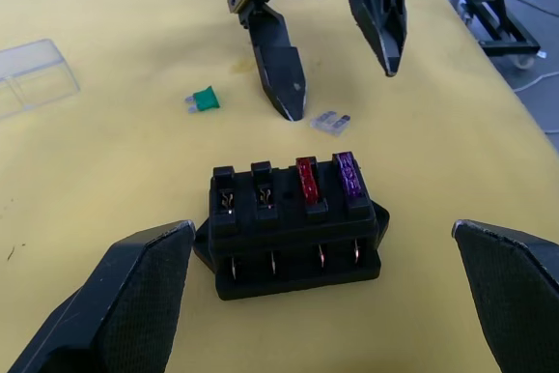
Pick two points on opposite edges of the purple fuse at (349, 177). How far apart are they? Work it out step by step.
Actual size ≈ 1.8 cm
Edge pixels: (342, 153), (355, 198)
Size in pixels = √((355 - 342)² + (198 - 153)²) = 47 px
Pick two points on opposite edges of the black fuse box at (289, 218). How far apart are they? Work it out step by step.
Actual size ≈ 4.7 cm
Edge pixels: (284, 169), (298, 289)
Size in pixels = √((298 - 284)² + (289 - 169)²) = 121 px
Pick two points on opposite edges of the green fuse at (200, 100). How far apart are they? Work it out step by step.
Actual size ≈ 1.4 cm
Edge pixels: (192, 104), (215, 96)
Size in pixels = √((215 - 192)² + (104 - 96)²) = 24 px
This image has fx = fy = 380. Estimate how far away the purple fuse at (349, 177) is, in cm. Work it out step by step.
Distance from the camera = focal length × actual size / size in pixels = 380 × 1.8 / 47 = 14.6 cm
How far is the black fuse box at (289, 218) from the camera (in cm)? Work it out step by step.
Distance from the camera = focal length × actual size / size in pixels = 380 × 4.7 / 121 = 14.8 cm
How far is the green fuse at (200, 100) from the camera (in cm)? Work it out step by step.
Distance from the camera = focal length × actual size / size in pixels = 380 × 1.4 / 24 = 22.2 cm
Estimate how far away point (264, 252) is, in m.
0.14
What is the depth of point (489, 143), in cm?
20.1
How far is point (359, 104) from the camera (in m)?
0.22
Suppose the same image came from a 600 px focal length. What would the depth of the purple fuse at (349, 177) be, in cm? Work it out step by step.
Distance from the camera = focal length × actual size / size in pixels = 600 × 1.8 / 47 = 23.0 cm
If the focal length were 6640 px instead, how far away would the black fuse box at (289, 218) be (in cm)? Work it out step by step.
Distance from the camera = focal length × actual size / size in pixels = 6640 × 4.7 / 121 = 257.9 cm
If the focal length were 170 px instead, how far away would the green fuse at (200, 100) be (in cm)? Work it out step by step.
Distance from the camera = focal length × actual size / size in pixels = 170 × 1.4 / 24 = 9.9 cm
